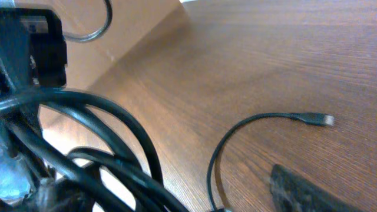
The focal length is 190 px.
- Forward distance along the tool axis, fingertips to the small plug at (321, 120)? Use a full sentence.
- The remaining forward travel before the fingers are even with the small plug at (321, 120) is 12.4 cm.
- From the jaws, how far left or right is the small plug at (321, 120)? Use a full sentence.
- The side offset from the fingertips to the small plug at (321, 120) works out to 15.7 cm right.
